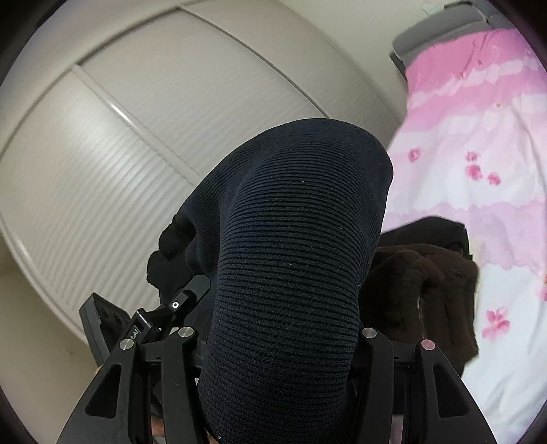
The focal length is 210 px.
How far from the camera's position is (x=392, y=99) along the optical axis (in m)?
1.34

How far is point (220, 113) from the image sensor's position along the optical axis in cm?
88.7

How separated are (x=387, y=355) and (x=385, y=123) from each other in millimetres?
1842

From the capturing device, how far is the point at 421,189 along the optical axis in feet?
1.34

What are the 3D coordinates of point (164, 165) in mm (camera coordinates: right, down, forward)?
(-495, -307, 803)

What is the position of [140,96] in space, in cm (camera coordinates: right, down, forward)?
(-68.3, -69.4, 71.8)

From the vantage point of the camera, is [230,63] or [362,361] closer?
[362,361]

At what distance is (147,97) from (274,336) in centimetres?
117.6

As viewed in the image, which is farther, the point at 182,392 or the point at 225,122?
the point at 225,122

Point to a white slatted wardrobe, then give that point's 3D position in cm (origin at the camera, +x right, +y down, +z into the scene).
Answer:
[137, 137], at (-65.2, -45.7, 75.0)

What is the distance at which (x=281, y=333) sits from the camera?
58 mm

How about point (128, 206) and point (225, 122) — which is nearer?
point (128, 206)

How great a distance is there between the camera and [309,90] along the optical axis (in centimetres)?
108.9

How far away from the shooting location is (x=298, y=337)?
5.8 centimetres

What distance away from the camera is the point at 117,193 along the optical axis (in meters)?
0.72

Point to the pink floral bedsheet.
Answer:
(479, 143)

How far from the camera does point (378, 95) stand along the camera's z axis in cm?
136.4

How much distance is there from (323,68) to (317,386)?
66.30 inches
